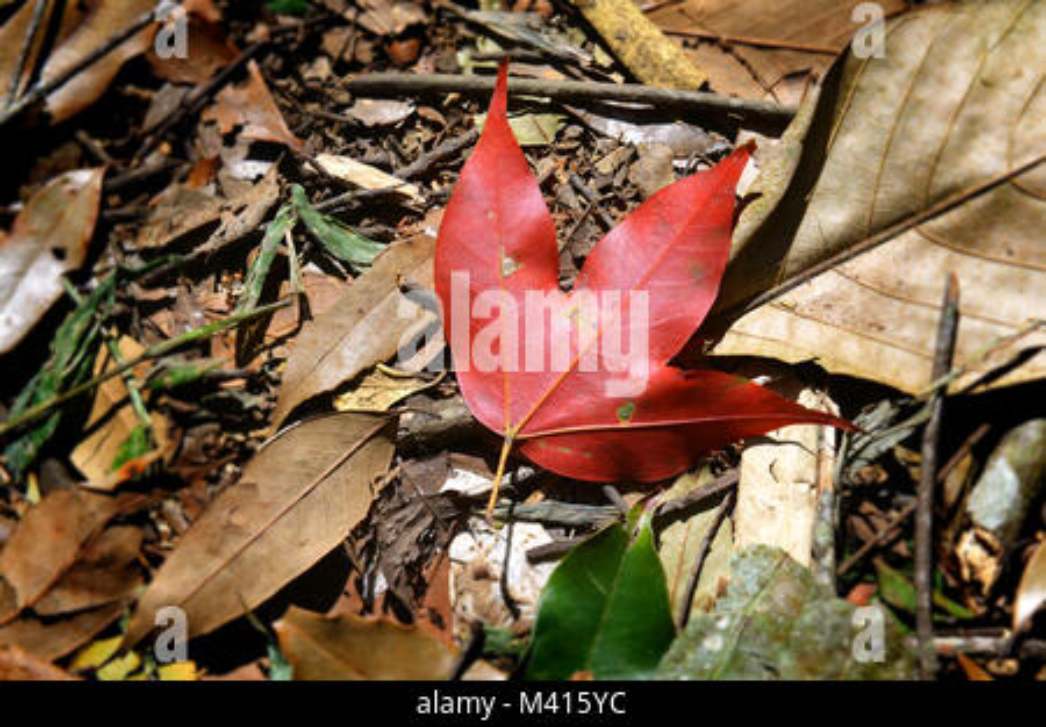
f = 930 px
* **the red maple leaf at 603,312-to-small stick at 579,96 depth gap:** 0.04 meters.
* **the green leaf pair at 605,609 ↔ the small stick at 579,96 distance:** 0.14 meters.
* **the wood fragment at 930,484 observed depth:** 0.21 meters.
